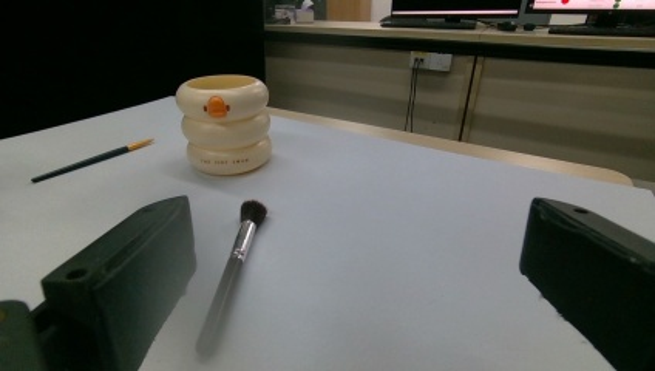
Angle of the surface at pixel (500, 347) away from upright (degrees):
90
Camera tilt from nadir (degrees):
62
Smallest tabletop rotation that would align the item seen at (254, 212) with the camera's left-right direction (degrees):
89
